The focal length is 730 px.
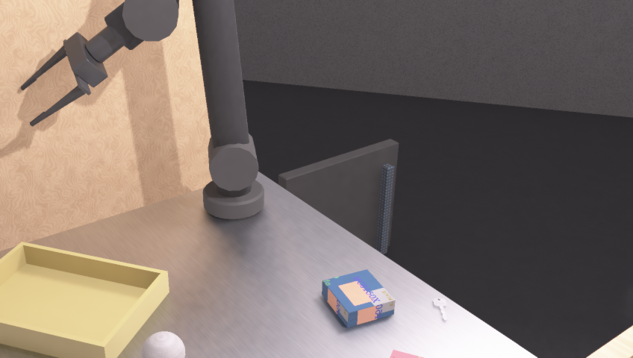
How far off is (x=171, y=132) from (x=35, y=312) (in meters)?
0.515

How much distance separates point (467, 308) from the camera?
2.593 meters

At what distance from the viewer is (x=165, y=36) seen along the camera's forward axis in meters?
1.151

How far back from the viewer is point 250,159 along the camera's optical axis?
1.264 m

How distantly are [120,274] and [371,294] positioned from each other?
1.263ft

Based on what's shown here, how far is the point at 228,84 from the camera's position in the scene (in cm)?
120.9

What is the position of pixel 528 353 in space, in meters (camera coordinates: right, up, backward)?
(0.296, -0.244, -1.009)

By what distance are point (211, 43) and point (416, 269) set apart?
1809mm

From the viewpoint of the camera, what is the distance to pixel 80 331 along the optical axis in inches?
40.15

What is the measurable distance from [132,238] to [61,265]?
137mm

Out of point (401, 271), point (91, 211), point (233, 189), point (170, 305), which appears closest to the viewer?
point (170, 305)

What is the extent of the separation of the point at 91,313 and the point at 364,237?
72.27 inches

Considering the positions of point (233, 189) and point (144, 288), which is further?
point (233, 189)

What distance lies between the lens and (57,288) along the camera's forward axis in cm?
110.7

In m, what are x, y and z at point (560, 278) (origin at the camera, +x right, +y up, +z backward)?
(0.932, -0.381, -2.773)

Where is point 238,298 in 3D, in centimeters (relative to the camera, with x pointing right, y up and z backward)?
(-11.9, -18.2, -110.2)

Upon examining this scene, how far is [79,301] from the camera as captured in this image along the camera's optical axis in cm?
108.0

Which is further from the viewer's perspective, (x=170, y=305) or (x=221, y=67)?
(x=221, y=67)

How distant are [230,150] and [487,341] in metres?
0.529

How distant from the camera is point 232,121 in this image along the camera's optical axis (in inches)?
48.88

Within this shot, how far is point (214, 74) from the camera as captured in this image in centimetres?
120.0

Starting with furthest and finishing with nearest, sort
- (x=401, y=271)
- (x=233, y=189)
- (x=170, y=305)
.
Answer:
(x=233, y=189) → (x=401, y=271) → (x=170, y=305)
